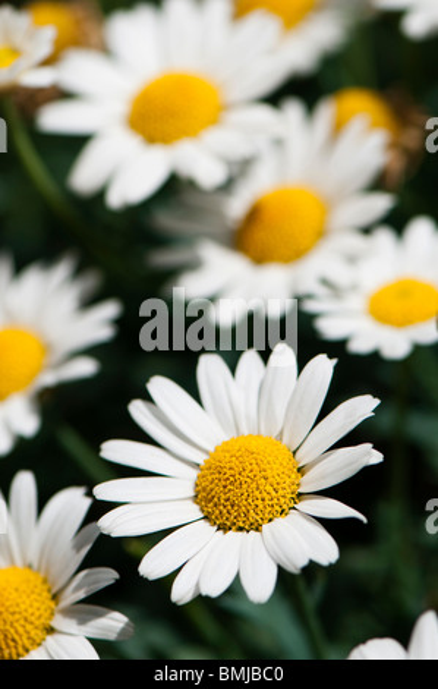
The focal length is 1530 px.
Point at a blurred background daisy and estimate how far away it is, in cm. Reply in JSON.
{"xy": [283, 214], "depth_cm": 28.0}
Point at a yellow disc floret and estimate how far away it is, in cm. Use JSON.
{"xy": [248, 483], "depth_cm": 20.5}
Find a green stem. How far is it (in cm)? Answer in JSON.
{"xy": [309, 616], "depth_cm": 21.1}
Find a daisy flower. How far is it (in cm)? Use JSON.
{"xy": [238, 472], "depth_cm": 20.8}
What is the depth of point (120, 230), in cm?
32.3
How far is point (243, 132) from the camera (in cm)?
27.8
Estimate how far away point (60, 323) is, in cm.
27.9
